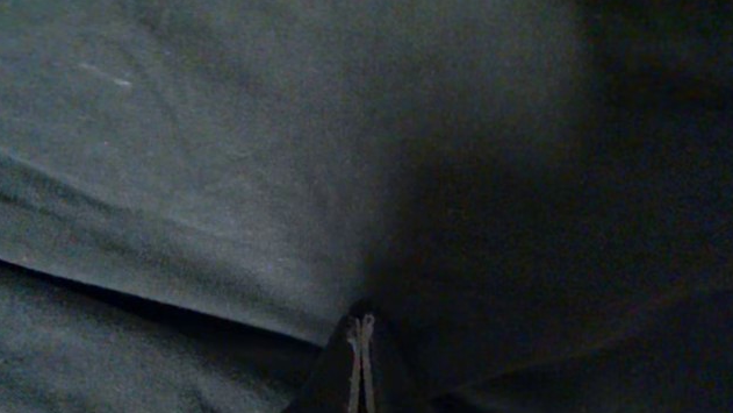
For the log: distance between the surface at (274, 327) and the surface at (282, 59)? Tell me briefly. Just about 0.072 m.
Distance, the surface at (361, 374) to the surface at (328, 294)? Tell me briefly. Best guess: 0.033 m.
Give me the depth of the surface at (274, 327). Tell me briefly. Somewhere near 0.105 m.
Calculate the distance from the surface at (336, 355) to the surface at (113, 119). Tell me briefly. Just about 0.091 m.
The surface at (336, 355) or the surface at (282, 59), farther from camera? Tell me briefly. The surface at (282, 59) is the more distant one.
